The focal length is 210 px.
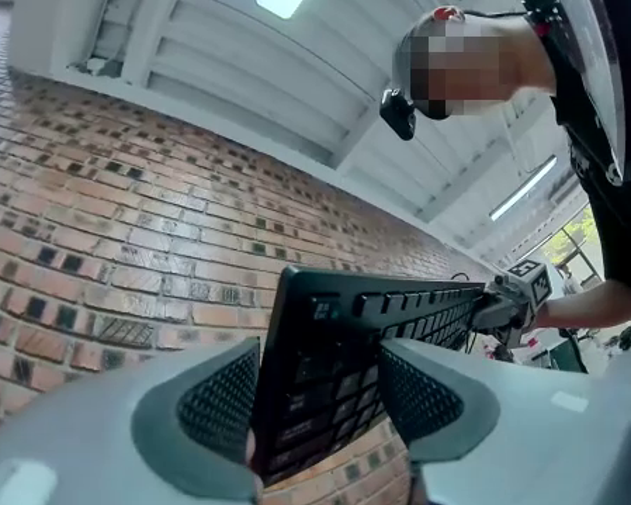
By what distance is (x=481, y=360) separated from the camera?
5.7cm

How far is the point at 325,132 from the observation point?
1.517m

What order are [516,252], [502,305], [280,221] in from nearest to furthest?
1. [502,305]
2. [280,221]
3. [516,252]

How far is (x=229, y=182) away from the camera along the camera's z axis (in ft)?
2.613

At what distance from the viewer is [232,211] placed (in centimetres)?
71.5

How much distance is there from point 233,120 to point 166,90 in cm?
51.0

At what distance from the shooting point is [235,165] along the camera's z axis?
88.4cm

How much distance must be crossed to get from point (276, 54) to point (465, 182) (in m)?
2.391

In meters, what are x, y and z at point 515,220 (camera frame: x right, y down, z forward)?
(3.912, -0.575, 3.188)

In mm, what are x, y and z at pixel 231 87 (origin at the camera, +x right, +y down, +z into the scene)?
(-563, -1065, 1115)

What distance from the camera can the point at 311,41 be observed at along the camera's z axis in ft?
3.173

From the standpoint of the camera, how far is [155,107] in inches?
31.02

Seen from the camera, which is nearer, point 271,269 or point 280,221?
point 271,269

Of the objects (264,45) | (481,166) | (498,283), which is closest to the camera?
(498,283)

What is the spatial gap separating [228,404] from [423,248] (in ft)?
6.291

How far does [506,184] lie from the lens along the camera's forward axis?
2.410 metres

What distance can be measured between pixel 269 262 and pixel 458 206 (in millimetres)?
2964

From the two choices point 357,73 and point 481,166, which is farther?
point 481,166

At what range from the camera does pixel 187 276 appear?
1.618 ft

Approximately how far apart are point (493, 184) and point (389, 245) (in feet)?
8.053

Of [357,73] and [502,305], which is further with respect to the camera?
[357,73]

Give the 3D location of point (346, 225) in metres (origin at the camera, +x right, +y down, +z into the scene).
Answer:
(0.167, -0.144, 1.131)

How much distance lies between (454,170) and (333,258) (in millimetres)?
2174
